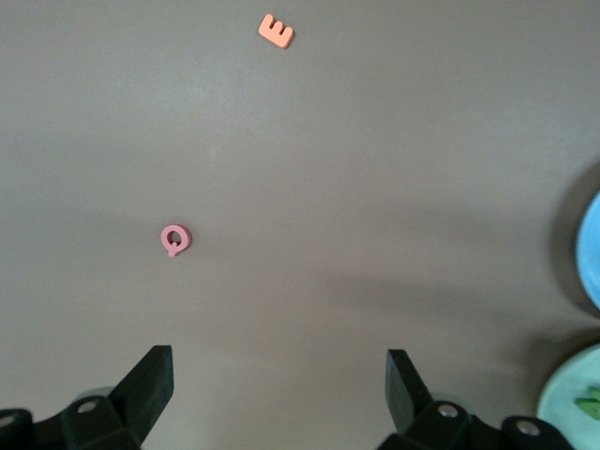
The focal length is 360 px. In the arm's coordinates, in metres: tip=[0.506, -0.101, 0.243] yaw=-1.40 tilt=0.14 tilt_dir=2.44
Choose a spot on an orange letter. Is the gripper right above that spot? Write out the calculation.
Orange letter: pixel (277, 31)
Going straight down, the gripper lands at: (318, 244)
Offset right in the image ≈ -0.039 m
Offset up in the image ≈ 0.221 m
Image right, in the arm's axes = (cos(yaw), sin(yaw)) = (cos(-1.40), sin(-1.40)) = (0.170, -0.985)
Image up, in the arm's axes = (-sin(yaw), cos(yaw)) = (0.985, 0.170)
Move = offset right · image right + offset up · image up = -0.039 · (0.170, -0.985) + 0.221 · (0.985, 0.170) = (0.211, 0.076) m
New position = tip + move = (0.506, -0.101) + (0.211, 0.076) = (0.717, -0.025) m
Length of the move = √(0.211² + 0.076²) = 0.224 m
Lined up (within 0.02 m)? 0.224 ≥ 0.02, so no
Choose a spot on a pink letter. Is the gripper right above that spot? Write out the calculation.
Pink letter: pixel (174, 238)
Going straight down, the gripper lands at: (318, 244)
Offset right in the image ≈ -0.170 m
Offset up in the image ≈ 0.005 m
Image right, in the arm's axes = (cos(yaw), sin(yaw)) = (cos(-1.40), sin(-1.40)) = (0.170, -0.985)
Image up, in the arm's axes = (-sin(yaw), cos(yaw)) = (0.985, 0.170)
Move = offset right · image right + offset up · image up = -0.170 · (0.170, -0.985) + 0.005 · (0.985, 0.170) = (-0.024, 0.168) m
New position = tip + move = (0.506, -0.101) + (-0.024, 0.168) = (0.482, 0.067) m
Length of the move = √((-0.024)² + 0.168²) = 0.170 m
Lined up (within 0.02 m)? 0.170 ≥ 0.02, so no
